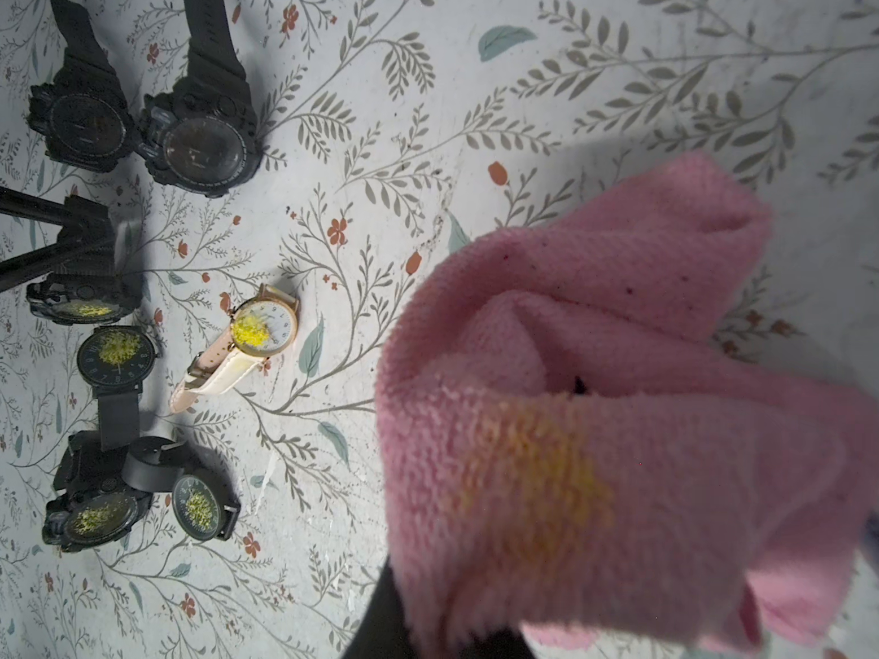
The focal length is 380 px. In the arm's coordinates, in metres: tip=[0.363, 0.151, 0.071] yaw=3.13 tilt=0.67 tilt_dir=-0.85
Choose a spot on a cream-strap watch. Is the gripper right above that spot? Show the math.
Cream-strap watch: pixel (262, 328)
Where the gripper would land: (516, 455)
Gap right in the image ~ -0.129 m
Gap up in the image ~ 0.045 m
Image right, in the arm's axes = (cos(yaw), sin(yaw)) = (cos(3.13), sin(3.13)) = (-1.000, 0.012)
Image up, in the arm's axes = (-sin(yaw), cos(yaw)) = (-0.012, -1.000)
Move = gap right * image right + gap up * image up = -0.129 * (-1.000, 0.012) + 0.045 * (-0.012, -1.000) = (0.128, -0.047) m
New position = tip + move = (0.363, 0.151) + (0.128, -0.047) = (0.491, 0.104) m
Length of the move = sqrt(0.128**2 + (-0.047)**2) = 0.136 m
Lined up (within 0.02 m)? 0.136 >= 0.02, so no
